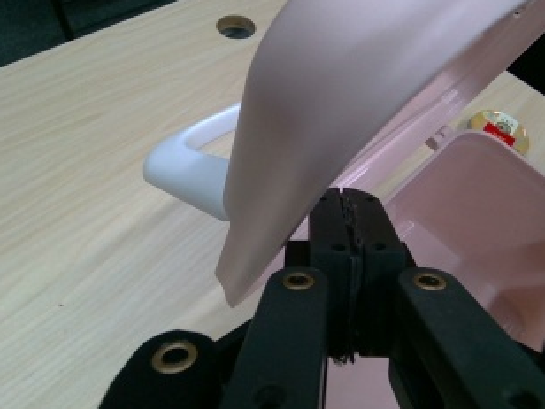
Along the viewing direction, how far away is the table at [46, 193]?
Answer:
approximately 13.8 inches
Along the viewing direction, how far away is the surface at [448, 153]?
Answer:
approximately 10.4 inches
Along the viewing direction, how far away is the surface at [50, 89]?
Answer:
approximately 16.2 inches
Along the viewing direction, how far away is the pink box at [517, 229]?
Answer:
approximately 11.0 inches
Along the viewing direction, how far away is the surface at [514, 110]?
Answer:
approximately 18.2 inches
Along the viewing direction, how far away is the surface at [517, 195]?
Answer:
approximately 10.4 inches
